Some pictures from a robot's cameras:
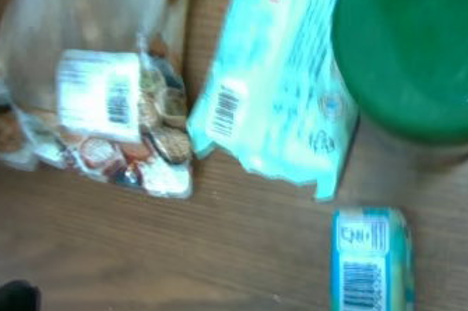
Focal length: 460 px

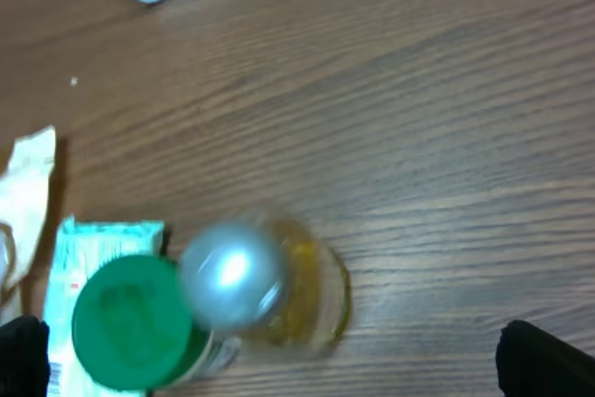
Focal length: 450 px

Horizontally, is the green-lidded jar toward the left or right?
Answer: left
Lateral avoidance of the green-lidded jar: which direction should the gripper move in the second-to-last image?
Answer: left
